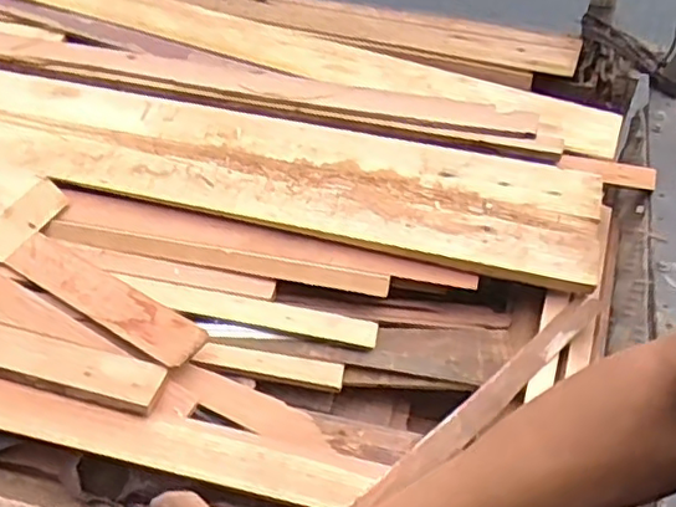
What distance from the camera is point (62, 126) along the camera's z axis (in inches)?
32.44

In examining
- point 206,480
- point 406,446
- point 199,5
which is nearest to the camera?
point 206,480

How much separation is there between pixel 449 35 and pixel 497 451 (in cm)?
66.4

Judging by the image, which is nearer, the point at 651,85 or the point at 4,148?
the point at 4,148

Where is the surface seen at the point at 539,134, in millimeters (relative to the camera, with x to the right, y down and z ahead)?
(222, -131, 799)

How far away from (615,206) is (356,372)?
385mm

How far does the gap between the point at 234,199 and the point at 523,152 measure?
31.2 centimetres

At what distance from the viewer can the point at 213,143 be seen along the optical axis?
79.8cm

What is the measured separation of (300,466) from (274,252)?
0.224m

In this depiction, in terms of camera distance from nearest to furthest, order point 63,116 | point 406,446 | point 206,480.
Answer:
point 206,480
point 406,446
point 63,116

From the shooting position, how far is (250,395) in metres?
0.642

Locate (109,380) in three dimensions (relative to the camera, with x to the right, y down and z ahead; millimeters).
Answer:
(-192, 107, 609)

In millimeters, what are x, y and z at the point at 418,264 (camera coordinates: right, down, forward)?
(79, 10, 715)

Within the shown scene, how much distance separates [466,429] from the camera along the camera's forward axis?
24.66 inches

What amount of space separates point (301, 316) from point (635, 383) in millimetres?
372

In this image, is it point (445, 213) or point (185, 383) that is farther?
point (445, 213)

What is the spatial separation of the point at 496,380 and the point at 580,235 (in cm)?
17.8

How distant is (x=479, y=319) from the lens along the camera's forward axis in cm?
73.3

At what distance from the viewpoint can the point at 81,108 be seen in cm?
82.8

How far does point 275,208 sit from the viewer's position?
29.28 inches

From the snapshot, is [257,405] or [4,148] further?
[4,148]

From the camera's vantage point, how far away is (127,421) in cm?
60.0

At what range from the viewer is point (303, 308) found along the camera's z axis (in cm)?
70.0
